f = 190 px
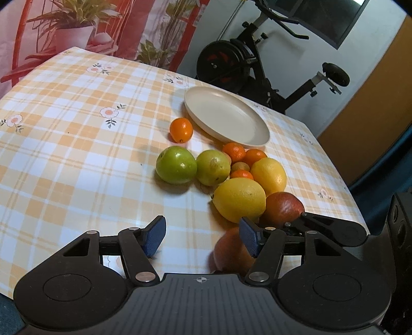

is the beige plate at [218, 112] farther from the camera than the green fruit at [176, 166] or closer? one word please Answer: farther
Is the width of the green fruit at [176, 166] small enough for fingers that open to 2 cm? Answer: nope
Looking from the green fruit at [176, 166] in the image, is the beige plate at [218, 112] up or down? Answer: up
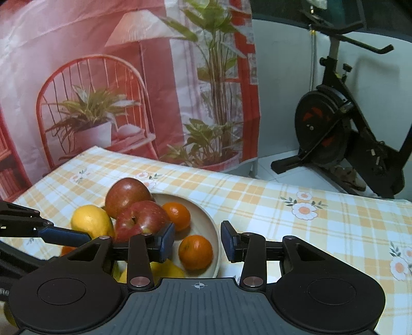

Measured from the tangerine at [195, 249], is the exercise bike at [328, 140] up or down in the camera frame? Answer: up
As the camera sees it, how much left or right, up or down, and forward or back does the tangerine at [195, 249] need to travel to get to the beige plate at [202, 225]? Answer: right: 0.8 cm, up: 1.4 cm, forward: 4.4 cm
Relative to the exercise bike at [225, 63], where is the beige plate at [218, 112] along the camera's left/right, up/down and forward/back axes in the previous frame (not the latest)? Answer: left: 14.0 cm, down: 69.8 cm, back: 86.5 cm
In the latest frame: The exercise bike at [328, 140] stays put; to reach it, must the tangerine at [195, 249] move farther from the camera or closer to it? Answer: farther
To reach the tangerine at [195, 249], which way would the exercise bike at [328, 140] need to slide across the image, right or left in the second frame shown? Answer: left
